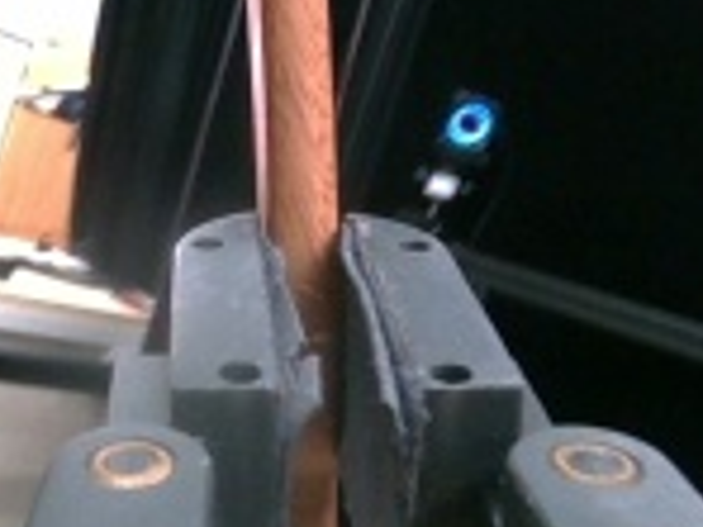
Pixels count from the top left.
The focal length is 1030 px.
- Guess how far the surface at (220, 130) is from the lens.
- 1.41 m
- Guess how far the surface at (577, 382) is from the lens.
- 1.37 m
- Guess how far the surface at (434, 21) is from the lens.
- 1.56 m
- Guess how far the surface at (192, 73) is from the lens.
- 1.92 m
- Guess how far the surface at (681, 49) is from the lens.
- 1.35 m
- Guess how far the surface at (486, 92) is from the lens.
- 1.50 m
